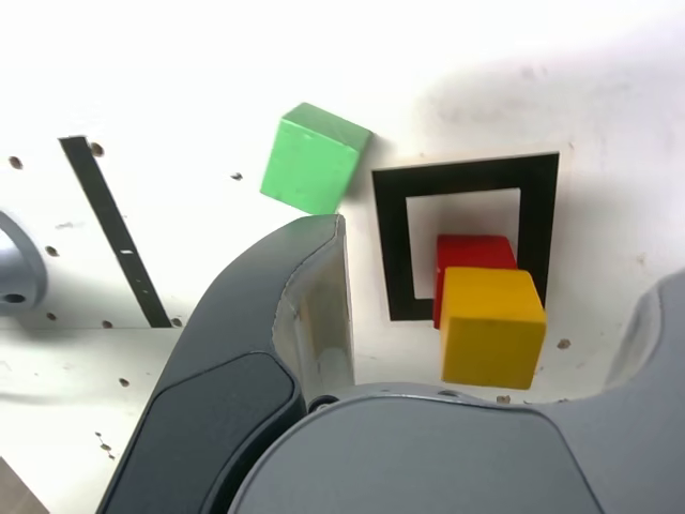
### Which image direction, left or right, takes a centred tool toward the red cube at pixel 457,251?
Right.

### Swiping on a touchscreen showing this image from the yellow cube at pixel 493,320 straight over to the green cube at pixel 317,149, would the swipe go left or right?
Left.

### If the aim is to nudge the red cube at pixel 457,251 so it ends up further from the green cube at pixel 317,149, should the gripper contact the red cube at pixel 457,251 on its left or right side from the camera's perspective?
Left.

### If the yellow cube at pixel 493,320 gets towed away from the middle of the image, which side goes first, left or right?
Right.

